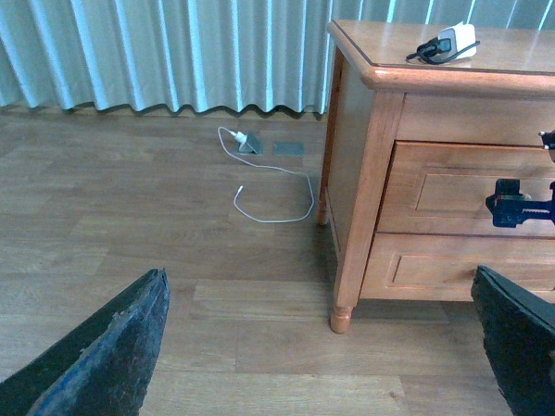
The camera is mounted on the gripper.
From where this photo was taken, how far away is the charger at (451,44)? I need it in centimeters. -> 42.6 cm
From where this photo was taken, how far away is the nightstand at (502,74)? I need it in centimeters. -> 42.0 cm
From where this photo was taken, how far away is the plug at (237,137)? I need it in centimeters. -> 142.8 cm
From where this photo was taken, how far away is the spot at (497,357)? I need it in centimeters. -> 8.7 cm
